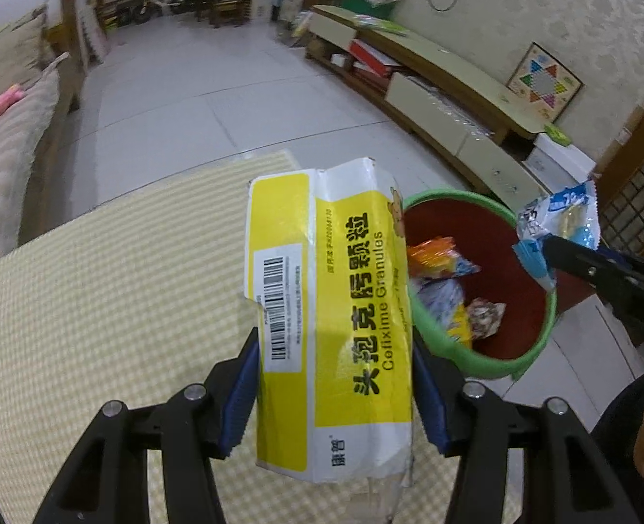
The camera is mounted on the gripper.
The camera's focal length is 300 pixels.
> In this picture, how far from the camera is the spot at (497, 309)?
37 centimeters
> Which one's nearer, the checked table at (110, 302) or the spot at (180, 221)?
the checked table at (110, 302)
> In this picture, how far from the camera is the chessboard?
I'd need a view that shows the chessboard, and this one doesn't.
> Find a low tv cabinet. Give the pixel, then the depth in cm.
(440, 83), 103 centimeters
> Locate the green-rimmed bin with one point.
(549, 322)
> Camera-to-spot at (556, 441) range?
5 centimeters
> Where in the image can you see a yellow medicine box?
(328, 312)
